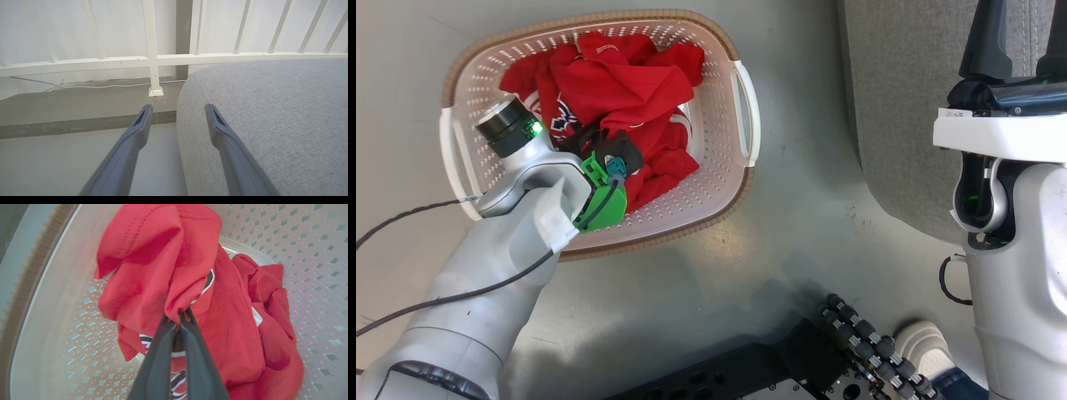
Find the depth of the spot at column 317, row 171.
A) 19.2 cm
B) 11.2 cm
B

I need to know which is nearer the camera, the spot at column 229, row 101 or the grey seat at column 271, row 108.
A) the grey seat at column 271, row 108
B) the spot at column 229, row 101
A

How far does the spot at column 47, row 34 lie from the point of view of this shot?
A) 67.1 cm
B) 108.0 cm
A

